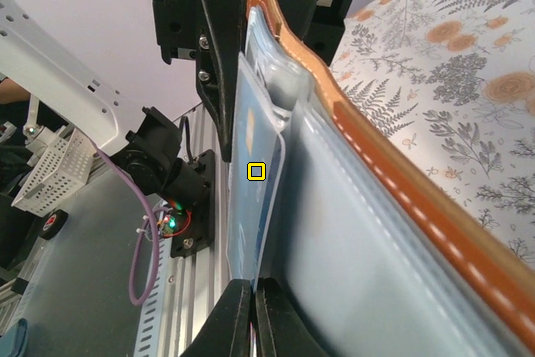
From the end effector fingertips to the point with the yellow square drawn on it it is 0.04 meters.
